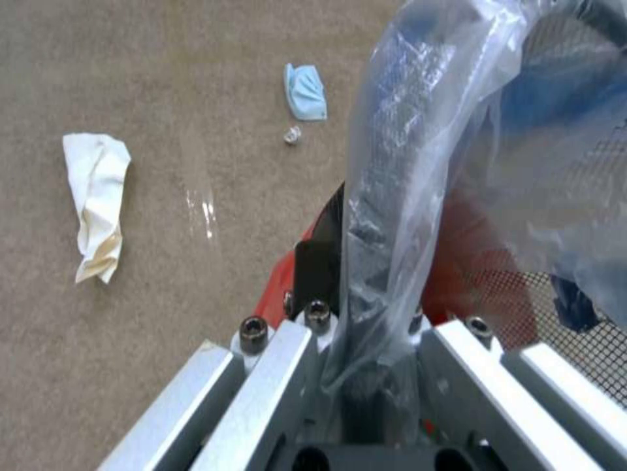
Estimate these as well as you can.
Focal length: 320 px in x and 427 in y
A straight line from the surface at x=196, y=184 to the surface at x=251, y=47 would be 32 centimetres long.
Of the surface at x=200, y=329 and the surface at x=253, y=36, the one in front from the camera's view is the surface at x=200, y=329.
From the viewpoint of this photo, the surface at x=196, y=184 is 54 centimetres away.
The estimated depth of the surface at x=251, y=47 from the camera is 73 centimetres.
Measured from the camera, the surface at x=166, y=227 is 50 centimetres away.
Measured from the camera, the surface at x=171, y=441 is 6 centimetres away.
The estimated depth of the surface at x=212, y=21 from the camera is 75 centimetres.
